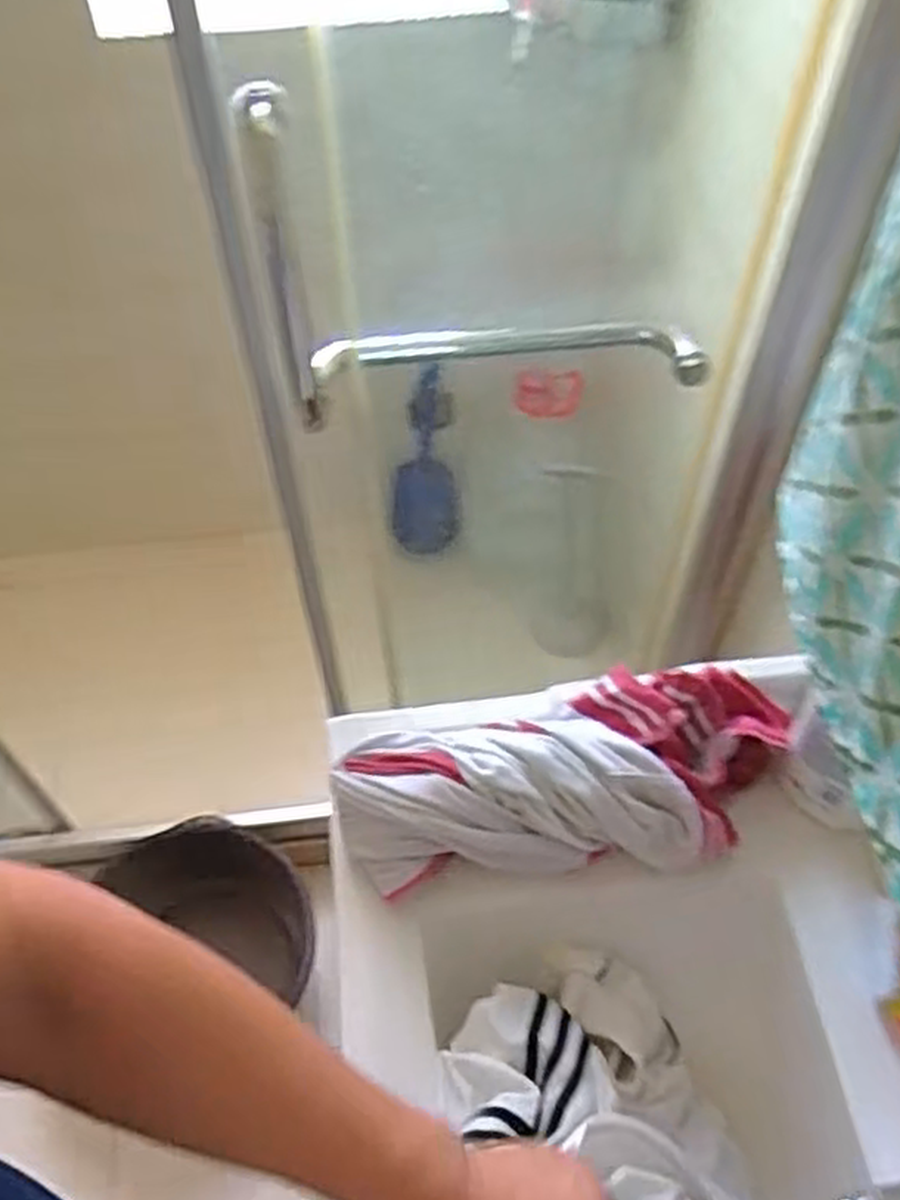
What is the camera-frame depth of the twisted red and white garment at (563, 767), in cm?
74.5
